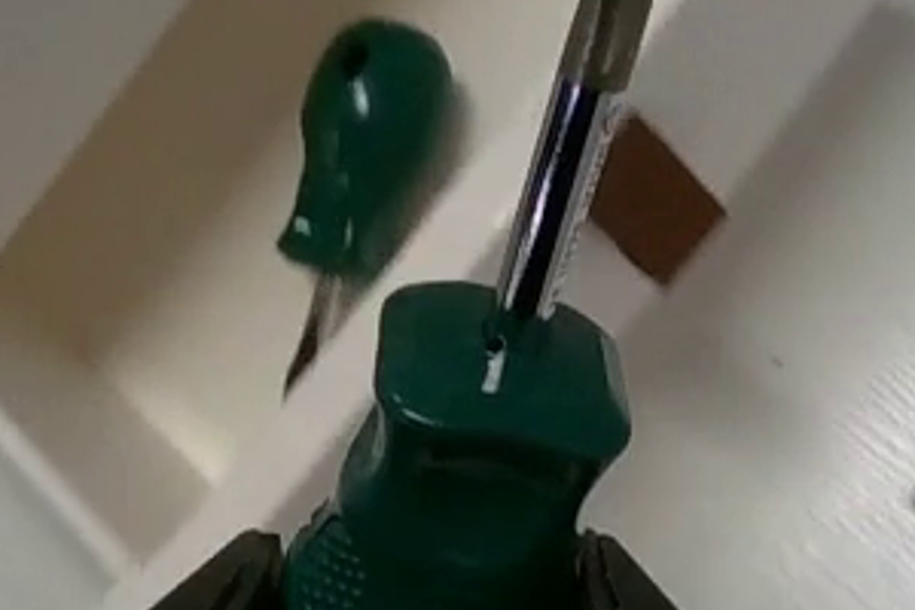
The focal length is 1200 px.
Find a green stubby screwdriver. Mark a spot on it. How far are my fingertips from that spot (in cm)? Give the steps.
Where the fingertips would meet: pixel (431, 563), depth ~ 14.9 cm
Green stubby screwdriver: pixel (431, 581), depth ~ 12.0 cm
Forward = object depth - fingertip depth = 12.0 - 14.9 = -2.9 cm
Right of the fingertips ~ 0.1 cm
Down from the fingertips ~ -0.1 cm
Straight-line distance = sqrt(forward**2 + right**2 + down**2) = sqrt((-2.9)**2 + 0.1**2 + (-0.1)**2) = 2.9 cm
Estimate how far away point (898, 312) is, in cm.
33.0
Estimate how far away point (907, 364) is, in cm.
32.7
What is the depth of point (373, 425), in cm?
12.1
